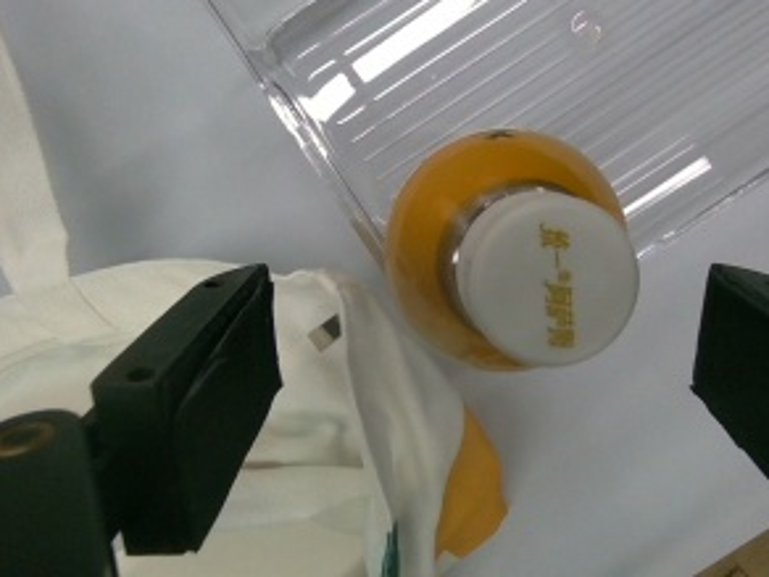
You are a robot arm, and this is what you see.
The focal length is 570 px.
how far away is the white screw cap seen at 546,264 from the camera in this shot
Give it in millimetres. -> I'd say 96 millimetres.
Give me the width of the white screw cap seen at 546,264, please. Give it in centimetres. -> Just about 3 centimetres.
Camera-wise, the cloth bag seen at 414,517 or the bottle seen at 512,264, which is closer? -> the bottle
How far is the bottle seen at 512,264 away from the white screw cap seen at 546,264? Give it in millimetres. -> It's about 6 millimetres.
